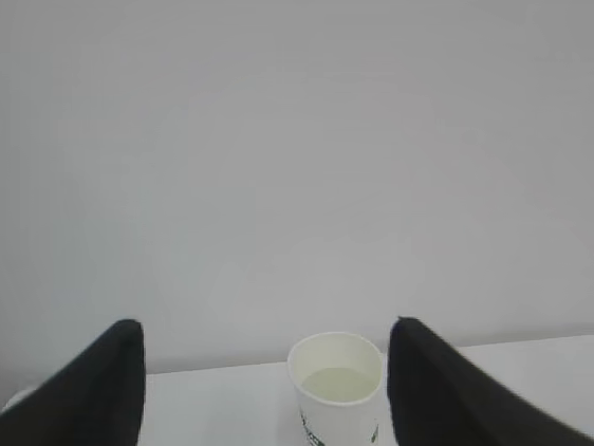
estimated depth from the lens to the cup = 481 millimetres
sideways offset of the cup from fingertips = 70 millimetres to the right
